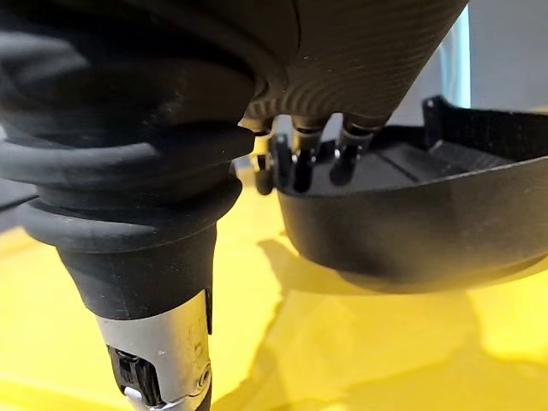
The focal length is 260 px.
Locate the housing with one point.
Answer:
(427, 223)

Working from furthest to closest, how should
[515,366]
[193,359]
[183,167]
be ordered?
[515,366] → [193,359] → [183,167]

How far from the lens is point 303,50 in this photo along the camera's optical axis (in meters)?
0.063

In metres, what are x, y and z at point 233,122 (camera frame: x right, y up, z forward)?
(-0.009, 0.024, 0.066)

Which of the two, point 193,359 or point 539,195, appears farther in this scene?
point 539,195

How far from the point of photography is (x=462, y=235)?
147 mm

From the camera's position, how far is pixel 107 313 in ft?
0.226

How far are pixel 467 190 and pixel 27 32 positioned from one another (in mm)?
166

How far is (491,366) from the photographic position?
127mm

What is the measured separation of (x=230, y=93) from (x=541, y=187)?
0.160 meters

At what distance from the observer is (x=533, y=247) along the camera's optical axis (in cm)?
14.0

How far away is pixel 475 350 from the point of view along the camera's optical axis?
0.443ft

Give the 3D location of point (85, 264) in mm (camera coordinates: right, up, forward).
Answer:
(-43, -11, 61)

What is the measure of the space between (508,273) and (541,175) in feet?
0.254

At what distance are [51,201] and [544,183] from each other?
19.5cm

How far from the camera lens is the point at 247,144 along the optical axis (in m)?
0.070

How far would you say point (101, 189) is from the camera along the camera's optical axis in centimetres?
5.1

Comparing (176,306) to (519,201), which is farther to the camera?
(519,201)
